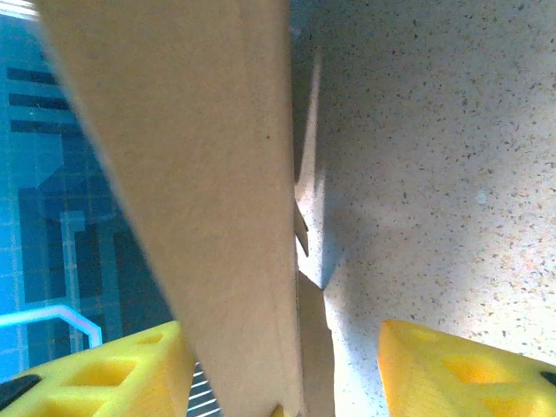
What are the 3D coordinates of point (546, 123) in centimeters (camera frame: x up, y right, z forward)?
(5.2, 16.5, 21.0)

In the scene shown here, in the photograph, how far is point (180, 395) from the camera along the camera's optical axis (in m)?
0.08

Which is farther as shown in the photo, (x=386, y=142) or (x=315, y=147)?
(x=315, y=147)

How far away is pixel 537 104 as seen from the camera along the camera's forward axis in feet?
0.70

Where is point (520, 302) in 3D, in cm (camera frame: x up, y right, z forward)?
(-6.2, 16.1, 22.6)

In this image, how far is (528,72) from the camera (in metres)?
0.21

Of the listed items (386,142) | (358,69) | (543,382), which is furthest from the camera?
(358,69)

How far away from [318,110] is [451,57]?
0.15 m

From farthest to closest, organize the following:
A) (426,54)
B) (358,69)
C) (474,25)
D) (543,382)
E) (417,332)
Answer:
(358,69) > (426,54) > (474,25) > (417,332) > (543,382)

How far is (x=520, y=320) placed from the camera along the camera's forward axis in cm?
22.7

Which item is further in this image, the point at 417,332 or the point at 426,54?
the point at 426,54

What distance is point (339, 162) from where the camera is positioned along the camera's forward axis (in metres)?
0.36

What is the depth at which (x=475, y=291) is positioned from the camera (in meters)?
0.25

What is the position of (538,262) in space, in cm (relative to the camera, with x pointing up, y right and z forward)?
(-3.4, 16.6, 21.7)

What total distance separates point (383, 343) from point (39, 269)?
58.6 cm

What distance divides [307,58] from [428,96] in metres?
0.17

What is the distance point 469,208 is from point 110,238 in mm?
541

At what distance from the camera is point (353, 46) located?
1.102 ft

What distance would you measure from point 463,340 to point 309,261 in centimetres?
33.6

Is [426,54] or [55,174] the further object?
[55,174]

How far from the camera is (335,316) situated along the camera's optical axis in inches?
14.94

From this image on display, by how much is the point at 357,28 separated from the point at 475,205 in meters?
0.20

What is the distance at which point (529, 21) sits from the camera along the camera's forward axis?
0.701 ft
